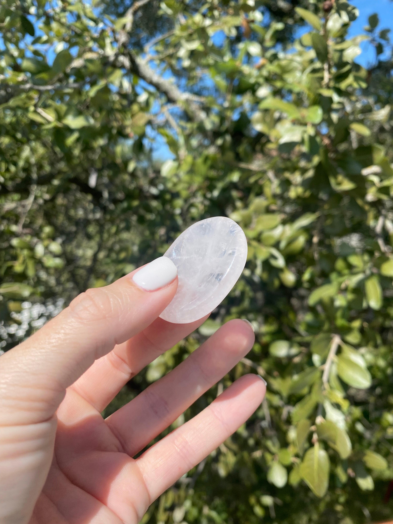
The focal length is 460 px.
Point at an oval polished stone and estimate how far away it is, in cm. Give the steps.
Location: (205, 268)
Edge pixels: (178, 323), (228, 218)
Apparent span = sqrt((228 - 178)**2 + (323 - 218)**2) = 116 px
True span ~ 4.3 cm
Distance = focal length * true span / apparent span = 460 * 4.3 / 116 = 17.1 cm
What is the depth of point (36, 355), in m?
0.138
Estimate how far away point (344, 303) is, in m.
0.220
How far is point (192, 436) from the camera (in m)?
0.188
